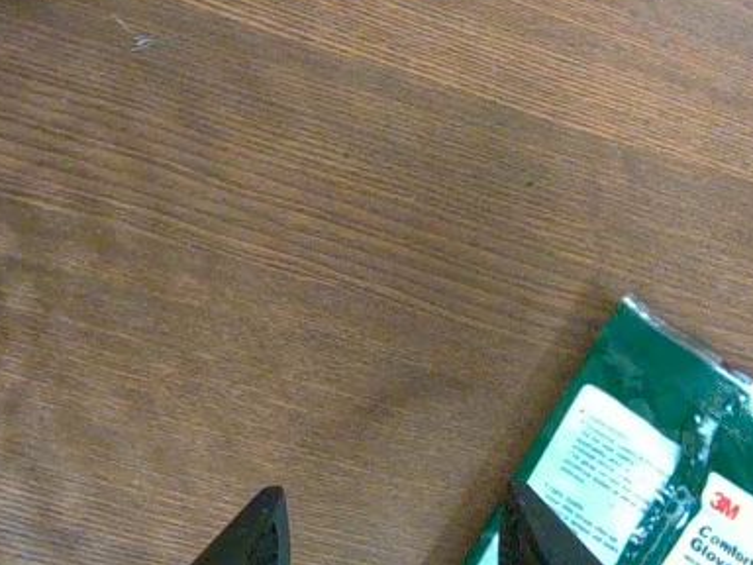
Measured left/right from the fingertips, the packet at (x=679, y=465) sits 12.6cm right.
The packet at (x=679, y=465) lies ahead of the gripper tips, along the gripper axis, by 15.1cm.
